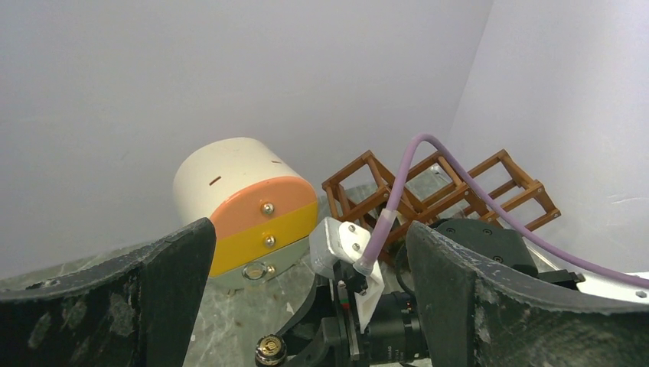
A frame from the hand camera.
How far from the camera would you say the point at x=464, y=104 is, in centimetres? 95.9 centimetres
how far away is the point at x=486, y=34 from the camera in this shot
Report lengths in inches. 33.5 inches
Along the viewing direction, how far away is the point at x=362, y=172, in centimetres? 94.6 centimetres
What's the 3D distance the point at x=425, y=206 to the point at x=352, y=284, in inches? 22.3 inches
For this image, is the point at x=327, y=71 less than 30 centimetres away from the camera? no
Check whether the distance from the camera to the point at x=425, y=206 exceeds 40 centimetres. yes
